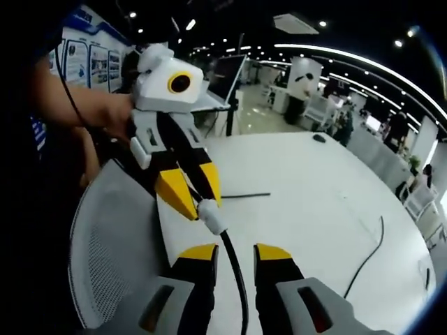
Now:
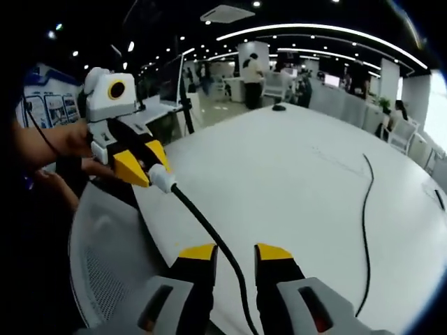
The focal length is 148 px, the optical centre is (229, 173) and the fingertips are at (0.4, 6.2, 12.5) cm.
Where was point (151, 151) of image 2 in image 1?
[204, 178]
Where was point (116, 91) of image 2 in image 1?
[179, 85]
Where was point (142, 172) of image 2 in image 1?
[192, 202]
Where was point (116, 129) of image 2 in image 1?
[168, 132]
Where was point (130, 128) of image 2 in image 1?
[185, 135]
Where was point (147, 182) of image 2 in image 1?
[194, 216]
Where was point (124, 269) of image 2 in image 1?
[127, 258]
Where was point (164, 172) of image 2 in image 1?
[216, 210]
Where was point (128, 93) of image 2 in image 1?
[192, 90]
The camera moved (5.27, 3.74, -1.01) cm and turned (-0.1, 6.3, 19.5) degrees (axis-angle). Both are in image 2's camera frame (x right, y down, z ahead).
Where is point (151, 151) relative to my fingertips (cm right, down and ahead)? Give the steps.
Match in image 1: (204, 178)
Lens distortion: too large to triangulate
Depth ≈ 15.2 cm
Right of the camera ≈ -9.0 cm
Down from the camera ≈ -2.5 cm
Offset = (right, down, depth) − fingertips = (-9.0, -2.5, 15.2) − (0.4, 6.2, 12.5) = (-9.4, -8.7, 2.7) cm
Between the fingers? no
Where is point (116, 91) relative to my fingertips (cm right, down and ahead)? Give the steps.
Match in image 1: (179, 85)
Lens distortion: too large to triangulate
Depth ≈ 14.3 cm
Right of the camera ≈ -16.5 cm
Down from the camera ≈ -12.1 cm
Offset = (right, down, depth) − fingertips = (-16.5, -12.1, 14.3) − (0.4, 6.2, 12.5) = (-16.9, -18.3, 1.8) cm
Between the fingers? no
